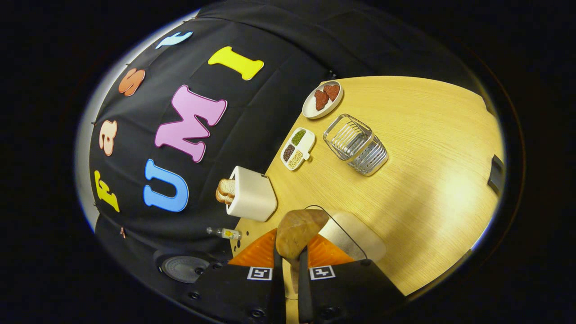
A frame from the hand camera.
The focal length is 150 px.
Depth check: is the spot at pixel x=321, y=71 in front of the spot at pixel x=364, y=189 from the camera's point of view?
no
How far back from the lens is the spot at pixel x=286, y=69?
62.3 cm
The spot at pixel x=367, y=169 and the spot at pixel x=364, y=189: distance?
4.9 cm
depth from camera for the spot at pixel x=246, y=92
59.5 cm
what depth is the spot at pixel x=249, y=153 at
70.5 cm
From where this photo was taken, how far away is the spot at pixel x=285, y=191?
49.0 cm
Can you tell if the spot at pixel x=367, y=169 is more than 60 cm away from the camera?
no
Distance from the spot at pixel x=286, y=69 to the spot at pixel x=321, y=71?
24.4 cm
